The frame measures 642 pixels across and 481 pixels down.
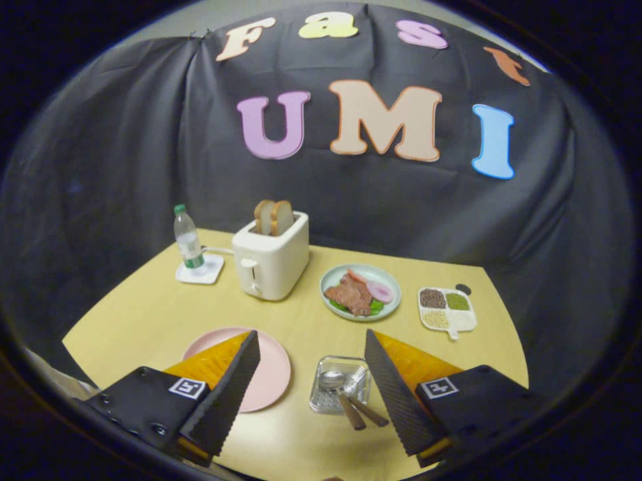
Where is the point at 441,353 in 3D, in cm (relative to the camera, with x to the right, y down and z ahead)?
(25.7, 27.0, 35.0)

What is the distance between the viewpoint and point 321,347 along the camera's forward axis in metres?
0.39

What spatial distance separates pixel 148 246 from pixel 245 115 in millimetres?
818

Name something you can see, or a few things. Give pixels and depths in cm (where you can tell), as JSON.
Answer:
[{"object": "wire cutlery holder", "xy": [336, 387]}, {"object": "water bottle", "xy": [188, 241]}, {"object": "yellow desk", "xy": [154, 314], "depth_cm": 40.2}, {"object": "pink plate", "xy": [270, 370], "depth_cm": 31.8}, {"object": "white toaster", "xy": [270, 260], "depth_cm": 43.6}]

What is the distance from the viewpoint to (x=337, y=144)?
64.2cm

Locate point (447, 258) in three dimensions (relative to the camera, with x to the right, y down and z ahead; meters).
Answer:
(0.477, 0.075, 0.725)

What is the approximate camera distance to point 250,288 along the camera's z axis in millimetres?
473

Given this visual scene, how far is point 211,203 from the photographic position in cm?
86.3

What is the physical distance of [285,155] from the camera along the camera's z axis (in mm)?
700

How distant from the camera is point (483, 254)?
26.35 inches

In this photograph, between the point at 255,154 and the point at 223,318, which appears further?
the point at 255,154

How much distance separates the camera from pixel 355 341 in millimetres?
400

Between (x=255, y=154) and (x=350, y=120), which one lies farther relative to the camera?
(x=255, y=154)

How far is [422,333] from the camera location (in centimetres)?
40.8

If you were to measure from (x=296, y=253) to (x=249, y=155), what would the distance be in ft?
1.61

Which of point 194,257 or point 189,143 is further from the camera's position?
point 189,143

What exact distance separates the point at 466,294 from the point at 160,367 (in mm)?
768

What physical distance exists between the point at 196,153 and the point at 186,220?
49.4cm
